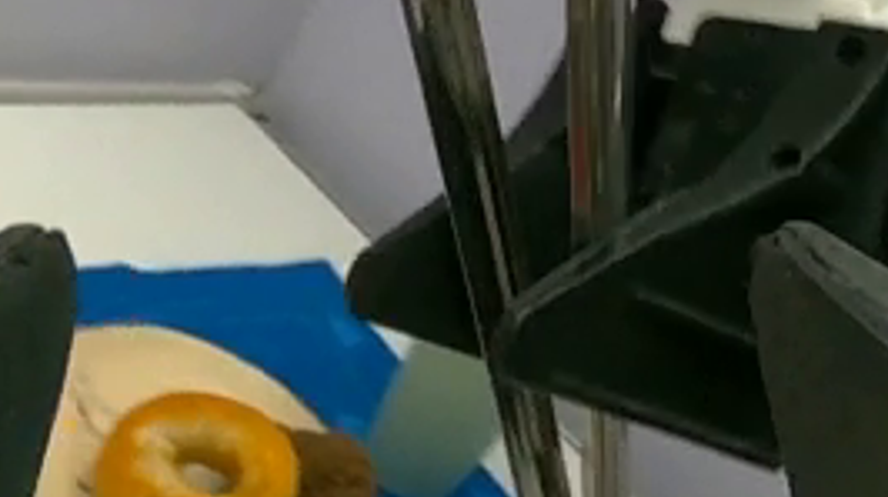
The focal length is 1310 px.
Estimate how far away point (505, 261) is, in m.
0.27
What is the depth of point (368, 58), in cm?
111.0
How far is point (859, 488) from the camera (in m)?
0.11
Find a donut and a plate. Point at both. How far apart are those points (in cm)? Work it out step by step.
Donut: at (195, 481), depth ≈ 60.5 cm
Plate: at (128, 365), depth ≈ 68.2 cm
Gap across the image ≈ 6.3 cm
Depth gap = 68.2 - 60.5 = 7.7 cm
Total distance = √(gap across the image² + depth gap²) = √(6.3² + 7.7²) = 9.9 cm
